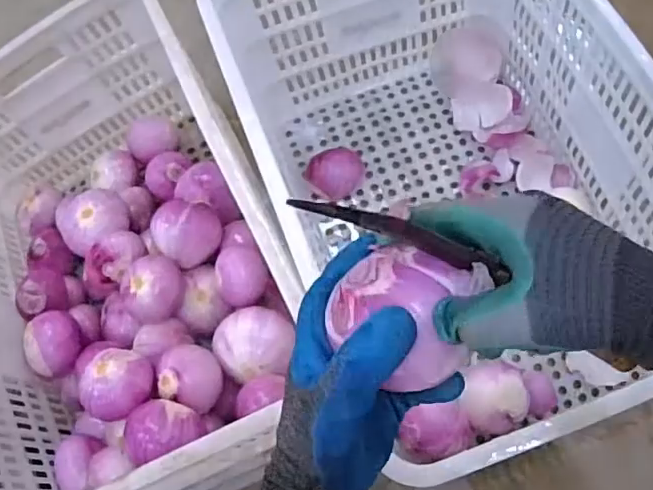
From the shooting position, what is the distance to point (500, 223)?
0.940ft

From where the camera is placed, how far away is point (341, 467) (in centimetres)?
30.2

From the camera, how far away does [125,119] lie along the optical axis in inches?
38.04

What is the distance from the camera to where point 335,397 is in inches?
11.31

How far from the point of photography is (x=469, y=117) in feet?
2.994

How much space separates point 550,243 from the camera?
0.273 meters

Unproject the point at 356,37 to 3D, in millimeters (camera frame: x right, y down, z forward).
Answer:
(43, -309, 877)

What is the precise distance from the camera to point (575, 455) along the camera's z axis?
0.736 m

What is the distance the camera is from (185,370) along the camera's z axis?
69.5 centimetres

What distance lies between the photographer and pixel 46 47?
766 millimetres
